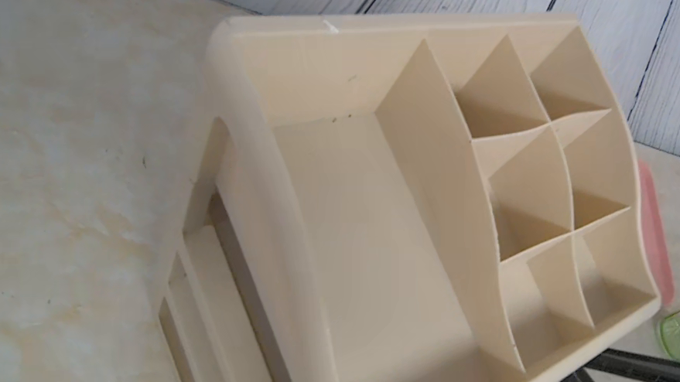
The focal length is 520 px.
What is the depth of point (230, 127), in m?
0.18
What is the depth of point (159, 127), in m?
0.44
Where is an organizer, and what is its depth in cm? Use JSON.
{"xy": [409, 266], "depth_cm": 23.9}
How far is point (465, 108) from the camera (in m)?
0.26
